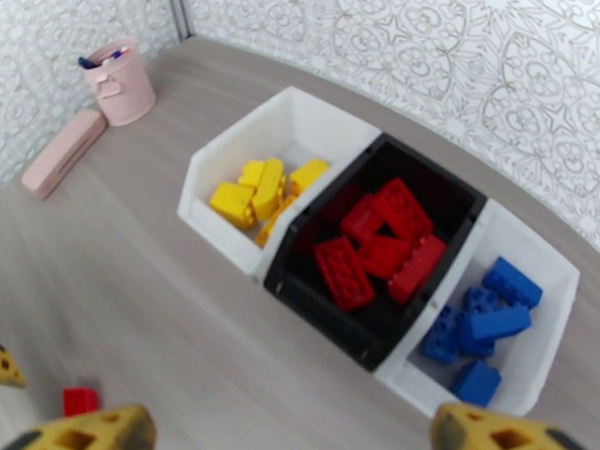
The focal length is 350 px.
1. If the image is cropped to the columns between its left edge and the small yellow brick near <252, 171>'s center, is the blue lego near <503, 278>'s center inside the crop?
No.
2. For a viewer looking at a mirror reflection of this photo, which item sits on the right-hand side, the blue lego near <503, 278> or the small yellow brick near <252, 171>?
The small yellow brick.
